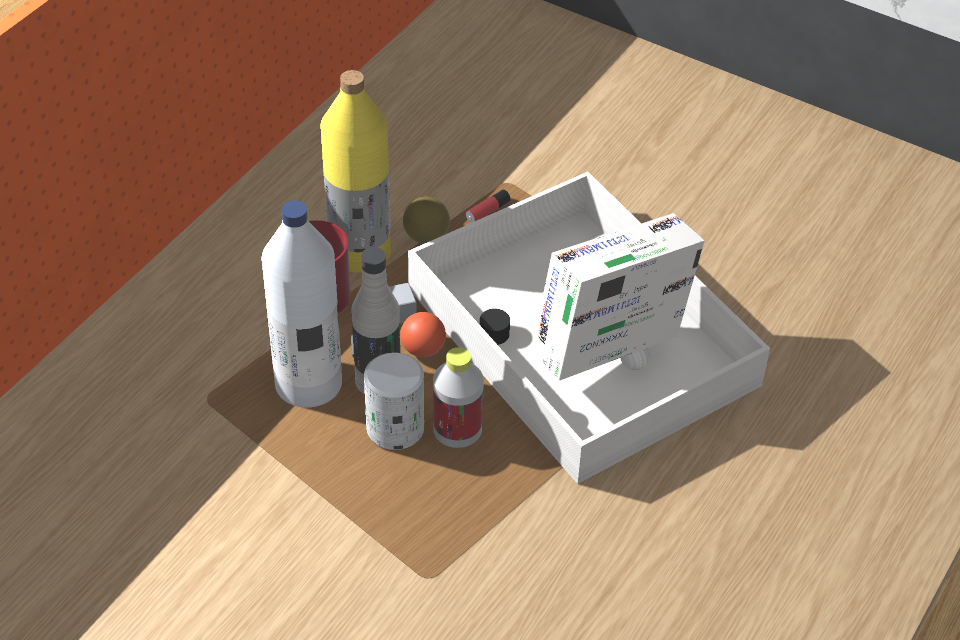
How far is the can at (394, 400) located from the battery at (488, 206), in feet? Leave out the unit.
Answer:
1.5
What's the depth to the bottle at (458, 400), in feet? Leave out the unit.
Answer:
6.8
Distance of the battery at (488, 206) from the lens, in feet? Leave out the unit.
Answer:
7.9
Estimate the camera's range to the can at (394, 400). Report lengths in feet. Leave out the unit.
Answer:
6.7
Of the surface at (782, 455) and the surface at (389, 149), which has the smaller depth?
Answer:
surface at (782, 455)
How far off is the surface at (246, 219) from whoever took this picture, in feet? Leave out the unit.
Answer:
7.9
